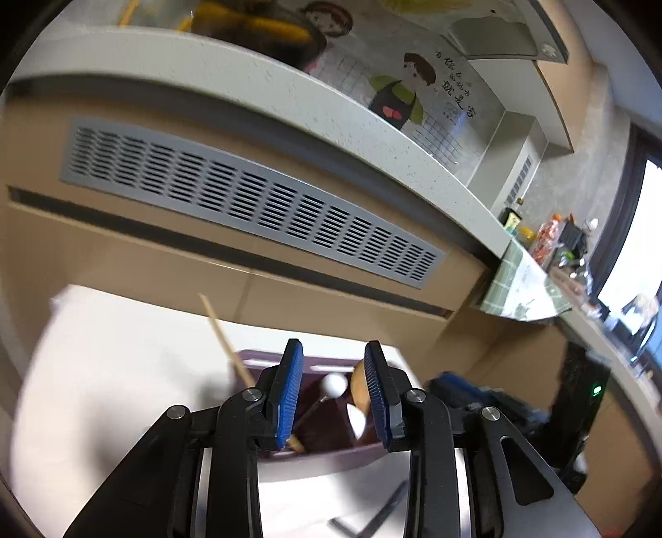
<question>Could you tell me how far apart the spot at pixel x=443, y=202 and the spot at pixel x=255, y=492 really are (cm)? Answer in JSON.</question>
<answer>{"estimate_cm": 36.9}</answer>
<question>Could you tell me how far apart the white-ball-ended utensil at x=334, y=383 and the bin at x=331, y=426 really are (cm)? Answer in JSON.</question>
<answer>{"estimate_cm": 3.8}</answer>
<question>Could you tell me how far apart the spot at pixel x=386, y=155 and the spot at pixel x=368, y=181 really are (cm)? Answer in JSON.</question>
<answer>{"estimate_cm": 4.5}</answer>
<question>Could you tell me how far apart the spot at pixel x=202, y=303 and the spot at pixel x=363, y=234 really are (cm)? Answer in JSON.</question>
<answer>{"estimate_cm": 24.3}</answer>
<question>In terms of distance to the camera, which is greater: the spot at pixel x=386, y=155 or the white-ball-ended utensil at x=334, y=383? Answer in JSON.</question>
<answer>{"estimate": "spot at pixel x=386, y=155"}</answer>
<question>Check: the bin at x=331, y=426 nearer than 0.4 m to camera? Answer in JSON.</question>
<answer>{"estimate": true}</answer>
